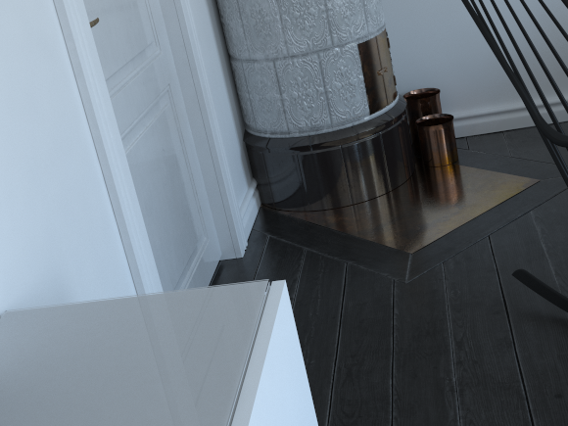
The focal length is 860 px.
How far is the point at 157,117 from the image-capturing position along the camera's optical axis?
2.88 metres

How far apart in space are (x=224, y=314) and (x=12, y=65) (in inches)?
356

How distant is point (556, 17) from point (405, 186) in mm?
1076

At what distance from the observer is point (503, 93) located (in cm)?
414

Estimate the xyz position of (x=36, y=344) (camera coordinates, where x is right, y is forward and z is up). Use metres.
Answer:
(-3.00, 10.42, -1.59)

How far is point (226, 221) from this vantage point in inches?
134

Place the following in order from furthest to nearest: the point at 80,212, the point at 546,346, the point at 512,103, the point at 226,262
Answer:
1. the point at 512,103
2. the point at 226,262
3. the point at 546,346
4. the point at 80,212

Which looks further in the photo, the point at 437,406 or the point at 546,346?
the point at 546,346

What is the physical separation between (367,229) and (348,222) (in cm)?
13

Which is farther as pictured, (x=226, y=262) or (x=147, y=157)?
(x=226, y=262)

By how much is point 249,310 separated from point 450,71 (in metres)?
6.96

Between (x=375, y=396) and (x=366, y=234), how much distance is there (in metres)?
1.07

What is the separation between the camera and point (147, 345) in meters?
10.5

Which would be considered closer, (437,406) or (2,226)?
(2,226)

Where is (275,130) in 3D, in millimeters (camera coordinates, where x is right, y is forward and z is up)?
(-36, 3676, 353)

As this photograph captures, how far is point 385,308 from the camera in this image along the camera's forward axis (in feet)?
9.36

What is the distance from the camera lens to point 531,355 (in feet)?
8.07

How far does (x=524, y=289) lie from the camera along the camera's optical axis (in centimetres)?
280

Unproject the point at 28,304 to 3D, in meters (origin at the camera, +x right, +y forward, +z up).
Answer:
(-0.52, 1.75, -0.19)

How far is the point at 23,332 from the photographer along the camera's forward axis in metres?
10.5

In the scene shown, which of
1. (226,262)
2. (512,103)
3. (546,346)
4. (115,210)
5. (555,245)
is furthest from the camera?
(512,103)

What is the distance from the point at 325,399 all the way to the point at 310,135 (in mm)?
1433

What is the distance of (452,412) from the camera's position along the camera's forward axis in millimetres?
2298
